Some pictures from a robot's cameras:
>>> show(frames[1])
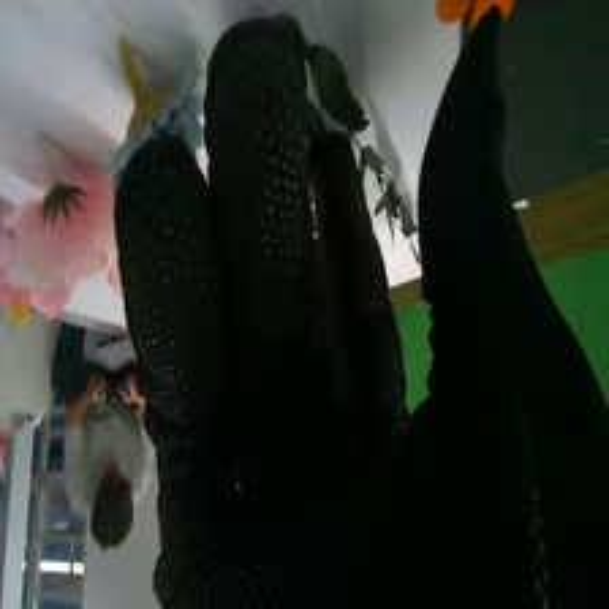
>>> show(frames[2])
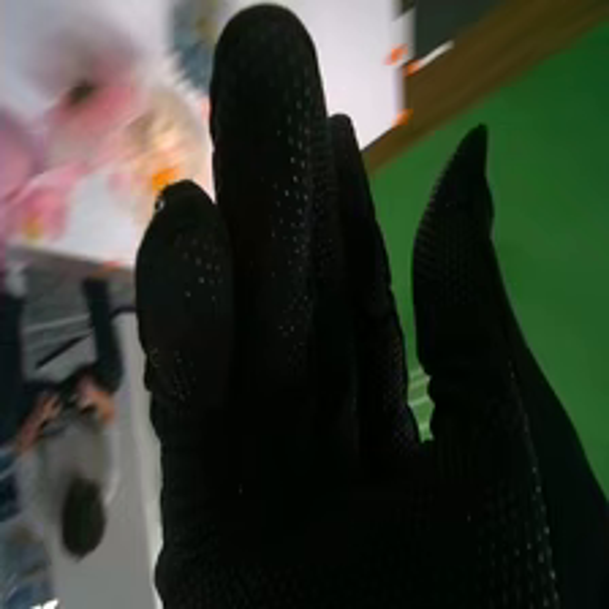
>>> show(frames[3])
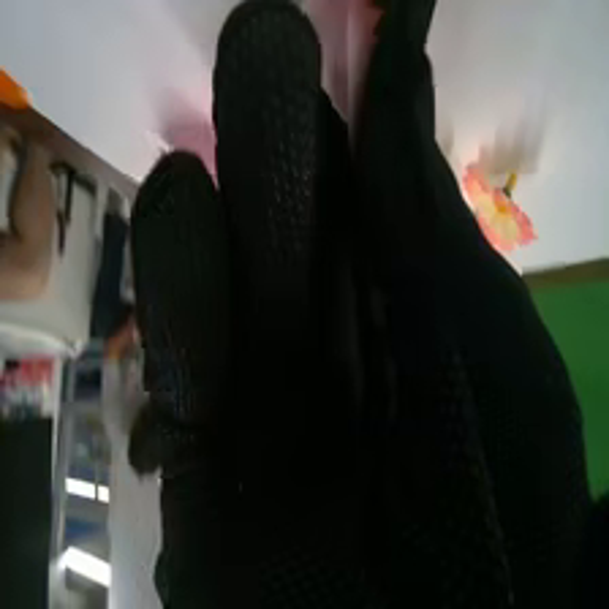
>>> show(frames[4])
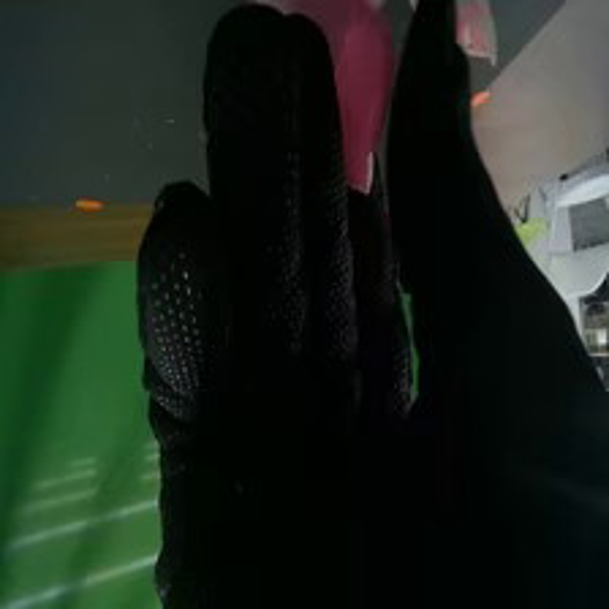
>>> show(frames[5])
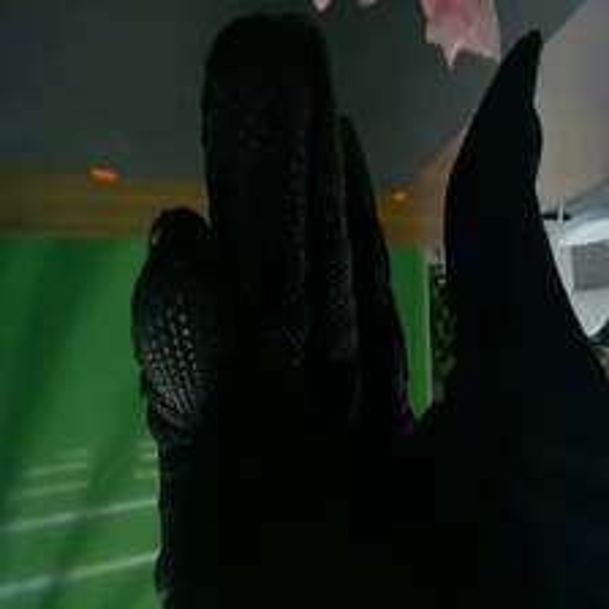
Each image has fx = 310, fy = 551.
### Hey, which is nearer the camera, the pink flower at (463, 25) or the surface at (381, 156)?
The pink flower at (463, 25)

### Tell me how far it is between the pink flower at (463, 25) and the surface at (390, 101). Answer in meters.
About 0.096 m

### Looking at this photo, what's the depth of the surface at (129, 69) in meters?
About 0.192 m

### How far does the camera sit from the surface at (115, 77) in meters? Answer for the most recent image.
About 0.196 m

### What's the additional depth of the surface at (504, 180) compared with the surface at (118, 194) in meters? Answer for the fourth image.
About 0.117 m

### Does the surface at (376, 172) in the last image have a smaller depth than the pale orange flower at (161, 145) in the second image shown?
No

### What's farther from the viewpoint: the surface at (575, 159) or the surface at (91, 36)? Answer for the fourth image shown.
The surface at (575, 159)

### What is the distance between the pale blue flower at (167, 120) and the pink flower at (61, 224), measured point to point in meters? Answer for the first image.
About 0.068 m

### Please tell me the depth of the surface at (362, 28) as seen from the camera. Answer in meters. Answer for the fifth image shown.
About 0.185 m

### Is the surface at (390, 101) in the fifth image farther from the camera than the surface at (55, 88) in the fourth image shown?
Yes

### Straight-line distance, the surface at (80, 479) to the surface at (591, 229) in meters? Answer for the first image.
About 2.232 m

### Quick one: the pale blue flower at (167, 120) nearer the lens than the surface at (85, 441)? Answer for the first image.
Yes

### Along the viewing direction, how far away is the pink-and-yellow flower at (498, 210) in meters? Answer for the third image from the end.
About 0.163 m

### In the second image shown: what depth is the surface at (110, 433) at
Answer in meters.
About 1.851 m

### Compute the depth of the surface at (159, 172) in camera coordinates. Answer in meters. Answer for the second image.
About 0.209 m

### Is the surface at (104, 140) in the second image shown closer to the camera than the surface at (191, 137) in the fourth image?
Yes

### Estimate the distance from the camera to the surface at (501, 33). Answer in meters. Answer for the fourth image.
About 0.191 m

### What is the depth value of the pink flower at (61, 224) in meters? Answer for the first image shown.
About 0.127 m

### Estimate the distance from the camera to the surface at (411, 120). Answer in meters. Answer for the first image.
About 0.136 m

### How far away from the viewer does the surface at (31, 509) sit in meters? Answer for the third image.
About 0.641 m

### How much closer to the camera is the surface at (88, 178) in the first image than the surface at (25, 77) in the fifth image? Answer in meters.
0.053 m

